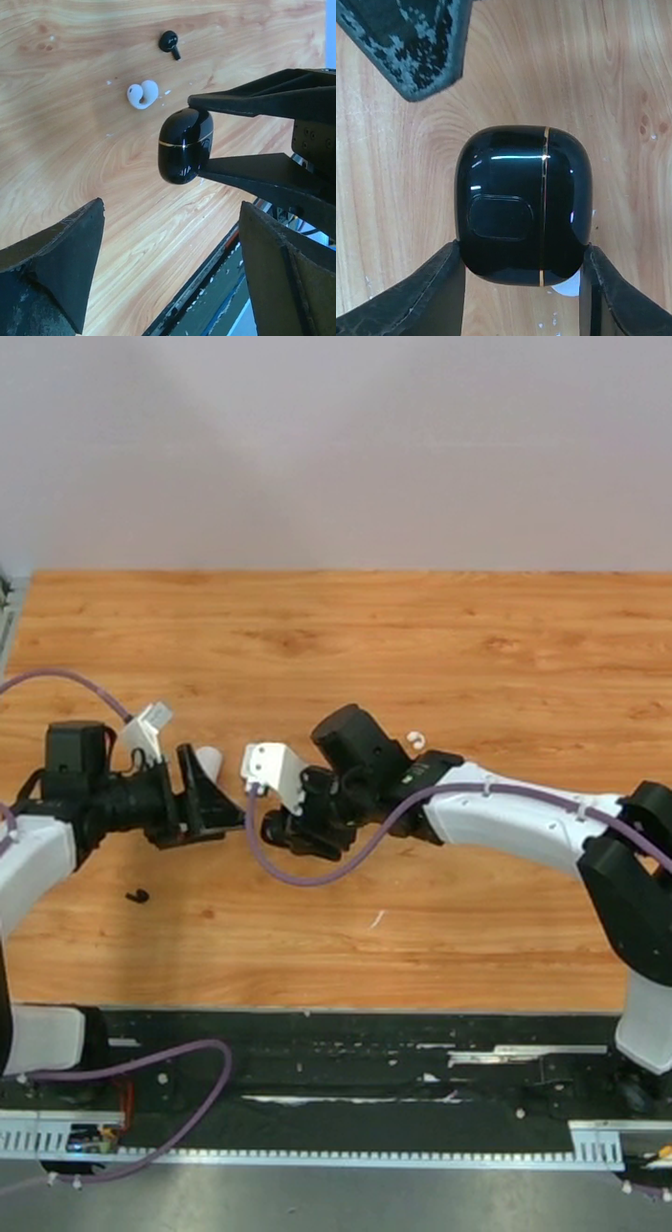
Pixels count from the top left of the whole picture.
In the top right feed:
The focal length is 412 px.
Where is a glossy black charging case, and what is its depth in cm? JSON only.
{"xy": [525, 206], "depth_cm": 12.5}
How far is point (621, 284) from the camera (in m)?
0.10
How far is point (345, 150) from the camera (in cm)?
20.2
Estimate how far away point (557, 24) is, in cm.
20.8
